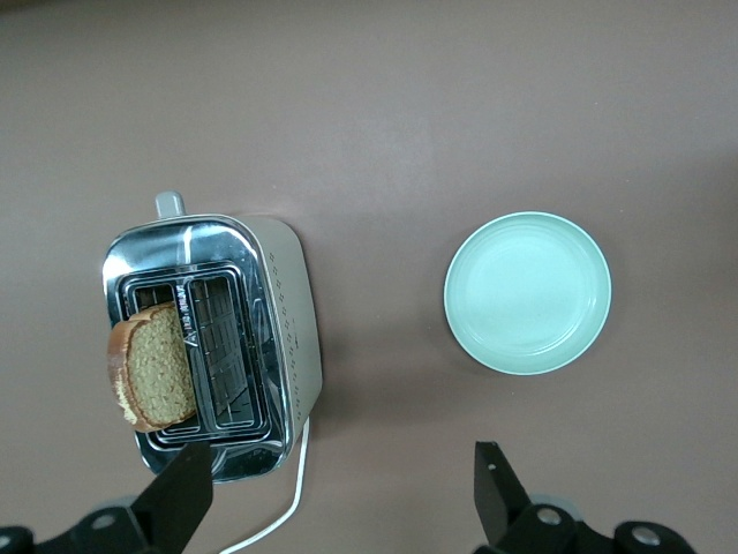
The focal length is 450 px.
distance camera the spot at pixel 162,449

Approximately 0.414 meters.

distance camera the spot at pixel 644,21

Approximately 0.511 meters.

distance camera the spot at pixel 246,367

Approximately 0.403 meters.

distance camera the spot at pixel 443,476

Approximately 0.595 meters.

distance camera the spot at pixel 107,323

Approximately 0.594 meters.

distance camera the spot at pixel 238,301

Approximately 0.395 meters.

